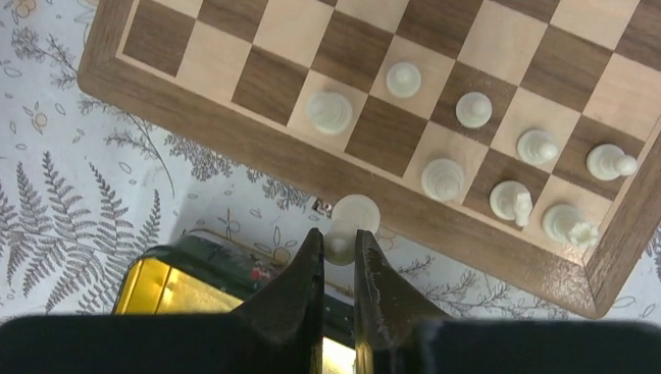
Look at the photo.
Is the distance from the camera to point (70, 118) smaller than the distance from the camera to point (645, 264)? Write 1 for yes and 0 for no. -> 0
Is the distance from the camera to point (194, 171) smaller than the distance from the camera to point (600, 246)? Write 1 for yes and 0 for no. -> 0
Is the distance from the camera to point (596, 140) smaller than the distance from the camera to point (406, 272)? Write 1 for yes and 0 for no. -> 1
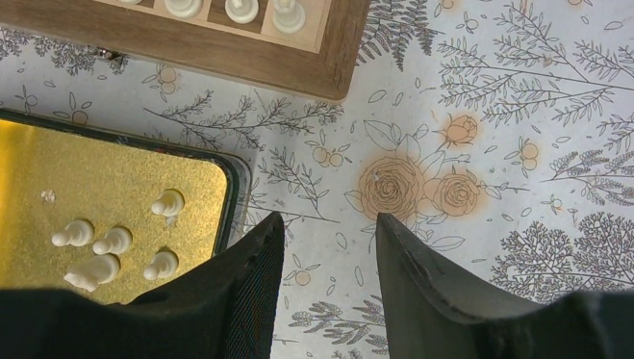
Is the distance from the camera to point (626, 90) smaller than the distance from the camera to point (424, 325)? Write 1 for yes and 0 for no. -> 0
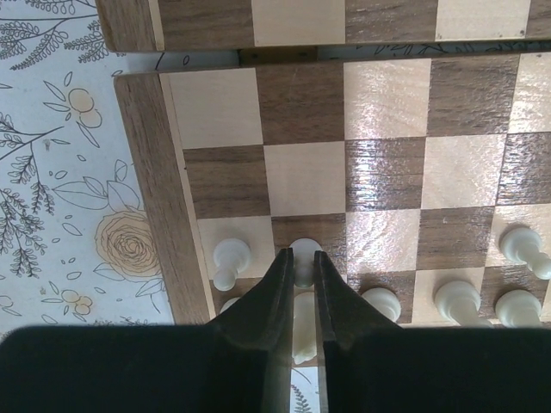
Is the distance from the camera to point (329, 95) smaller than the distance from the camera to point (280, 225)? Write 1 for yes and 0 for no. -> 1
